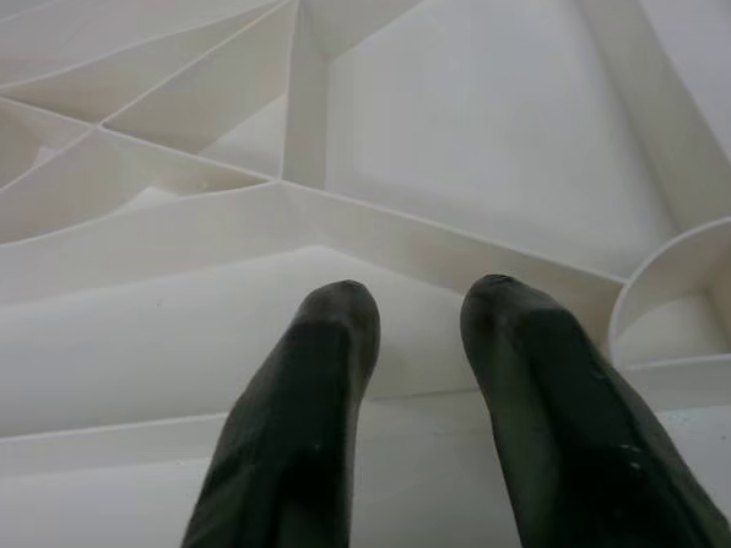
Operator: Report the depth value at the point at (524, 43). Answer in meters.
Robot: The point at (524, 43) sits about 0.170 meters away.
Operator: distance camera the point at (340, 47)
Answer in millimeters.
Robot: The point at (340, 47) sits about 195 millimeters away.
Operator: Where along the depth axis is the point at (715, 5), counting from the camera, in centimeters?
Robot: 13.5 centimeters from the camera.
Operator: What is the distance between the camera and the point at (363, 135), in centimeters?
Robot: Estimated at 16.8 centimeters.
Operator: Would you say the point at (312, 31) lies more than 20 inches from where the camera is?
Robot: nope
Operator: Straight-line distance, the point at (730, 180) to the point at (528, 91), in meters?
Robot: About 0.074 meters, straight-line.
